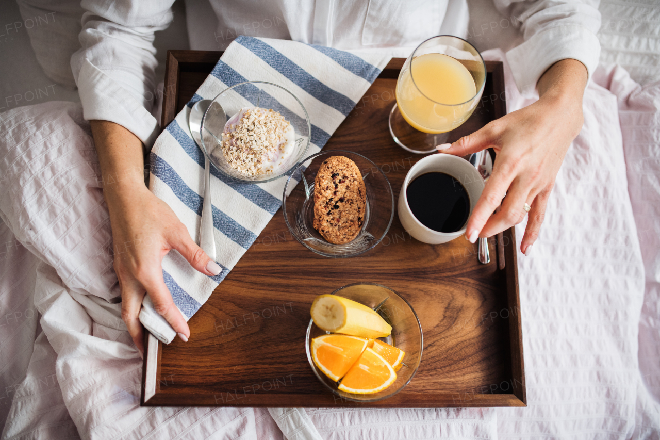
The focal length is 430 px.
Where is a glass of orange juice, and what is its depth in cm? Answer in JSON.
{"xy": [435, 93], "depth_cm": 45.1}
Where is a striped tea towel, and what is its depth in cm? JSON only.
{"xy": [232, 197], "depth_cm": 47.4}
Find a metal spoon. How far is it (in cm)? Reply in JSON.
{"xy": [207, 204], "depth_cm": 46.4}
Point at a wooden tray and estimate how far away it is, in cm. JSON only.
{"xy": [294, 275], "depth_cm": 46.2}
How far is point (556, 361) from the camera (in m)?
0.560
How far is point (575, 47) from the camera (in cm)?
48.9
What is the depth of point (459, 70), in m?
0.456
